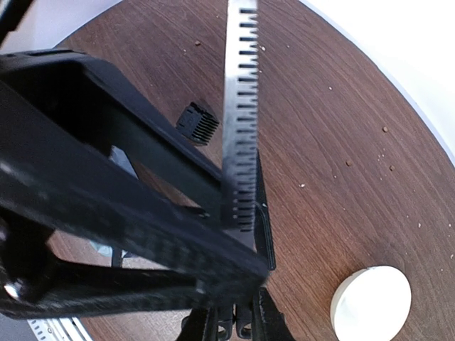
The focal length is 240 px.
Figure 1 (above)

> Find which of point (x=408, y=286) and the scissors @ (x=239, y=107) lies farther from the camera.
Point (x=408, y=286)
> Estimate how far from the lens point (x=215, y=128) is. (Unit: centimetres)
About 35.7 cm
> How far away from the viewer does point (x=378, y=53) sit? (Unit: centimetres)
About 39.2 cm
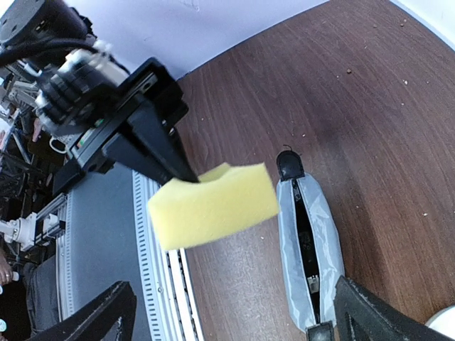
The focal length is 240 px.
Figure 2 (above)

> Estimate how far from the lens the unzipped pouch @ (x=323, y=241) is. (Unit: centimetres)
About 25.7 cm
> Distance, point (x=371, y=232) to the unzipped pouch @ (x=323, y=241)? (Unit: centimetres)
About 11.5 cm
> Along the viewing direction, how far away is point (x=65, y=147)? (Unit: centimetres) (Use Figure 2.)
About 77.6 cm
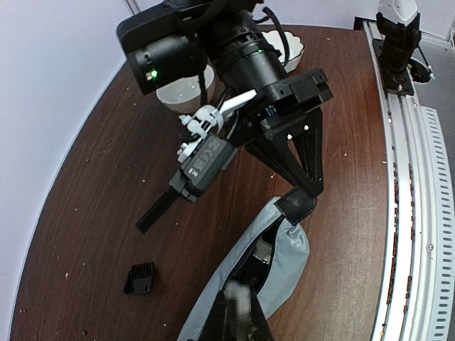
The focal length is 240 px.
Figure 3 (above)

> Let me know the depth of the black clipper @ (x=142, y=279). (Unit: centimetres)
About 32.8 cm
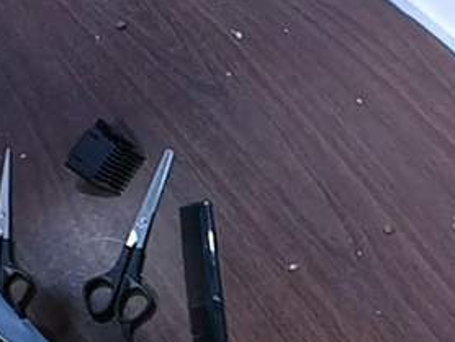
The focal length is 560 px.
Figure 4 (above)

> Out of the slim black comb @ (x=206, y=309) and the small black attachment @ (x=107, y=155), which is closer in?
The slim black comb
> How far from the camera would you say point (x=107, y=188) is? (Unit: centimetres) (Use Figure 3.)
About 43.3 cm
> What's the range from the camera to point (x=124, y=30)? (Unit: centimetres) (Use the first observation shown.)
About 42.0 cm
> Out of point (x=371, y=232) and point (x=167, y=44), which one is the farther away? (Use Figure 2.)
Point (x=167, y=44)
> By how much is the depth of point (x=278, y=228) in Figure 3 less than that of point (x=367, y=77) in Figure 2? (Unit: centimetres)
18.9 cm
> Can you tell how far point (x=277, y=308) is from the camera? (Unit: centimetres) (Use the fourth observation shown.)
About 39.2 cm
